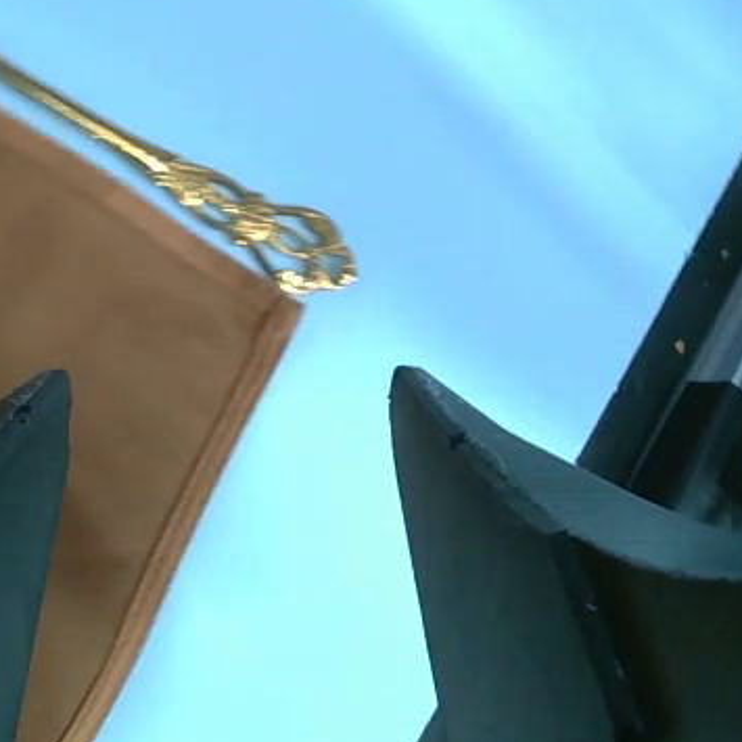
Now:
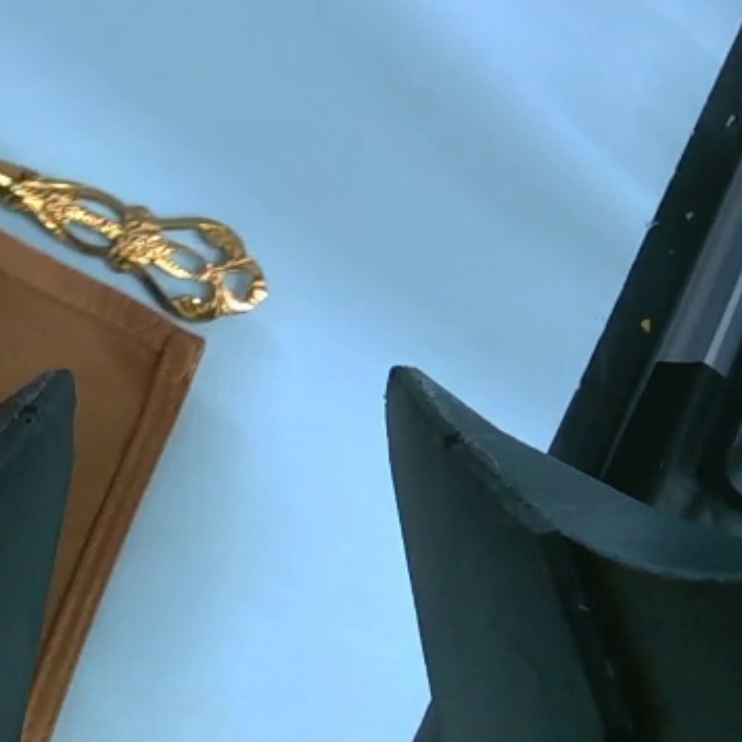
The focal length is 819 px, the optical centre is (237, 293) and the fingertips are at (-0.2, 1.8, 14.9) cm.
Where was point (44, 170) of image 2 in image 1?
[185, 155]
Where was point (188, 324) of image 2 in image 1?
[290, 293]
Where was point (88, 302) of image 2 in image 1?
[210, 267]
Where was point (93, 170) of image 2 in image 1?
[227, 160]
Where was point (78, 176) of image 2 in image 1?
[210, 164]
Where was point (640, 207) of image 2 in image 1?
[679, 241]
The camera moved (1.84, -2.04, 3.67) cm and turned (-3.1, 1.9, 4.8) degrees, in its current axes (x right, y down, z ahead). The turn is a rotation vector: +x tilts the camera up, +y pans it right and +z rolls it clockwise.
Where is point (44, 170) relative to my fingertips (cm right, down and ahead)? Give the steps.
In image 1: (185, 155)
Lens distortion: small
Without the rotation = (185, 155) rotated by (3.1, -1.9, -4.8) degrees = (144, 115)
Disparity in x = 144 - 44 = 100 px
Pixels from centre = 144 - 237 = -93 px
Depth = (focal length * move right - pixels from centre * move ahead) / disparity = (819 * 1.84 - (-93) * 3.67) / 100 = (1506.96 - (-341.31)) / 100 = 1848.27 / 100 = 18.5 cm
Right of the camera = (x - centre x) * depth / focal length = (44 - 237) * 18.5 / 819 = -4.4 cm
Down from the camera = (y - centre y) * depth / focal length = (170 - 293) * 18.5 / 819 = -2.8 cm
From the fingertips = (right, down, depth) - fingertips = (-4.4, -2.8, 18.5) - (-0.2, 1.8, 14.9) = (-4.2, -4.6, 3.6) cm
Would closing now pinch that exact spot? no
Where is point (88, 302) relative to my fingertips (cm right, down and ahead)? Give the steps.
In image 1: (210, 267)
Lens distortion: small
Without the rotation = (210, 267) rotated by (3.1, -1.9, -4.8) degrees = (179, 226)
Disparity in x = 179 - 88 = 91 px
Pixels from centre = 179 - 237 = -58 px
Depth = (focal length * move right - pixels from centre * move ahead) / disparity = (819 * 1.84 - (-58) * 3.67) / 91 = (1506.96 - (-212.86)) / 91 = 1719.82 / 91 = 18.9 cm
Right of the camera = (x - centre x) * depth / focal length = (88 - 237) * 18.9 / 819 = -3.4 cm
Down from the camera = (y - centre y) * depth / focal length = (302 - 293) * 18.9 / 819 = 0.2 cm
From the fingertips = (right, down, depth) - fingertips = (-3.4, 0.2, 18.9) - (-0.2, 1.8, 14.9) = (-3.2, -1.6, 4.0) cm
Would closing now pinch that exact spot? no
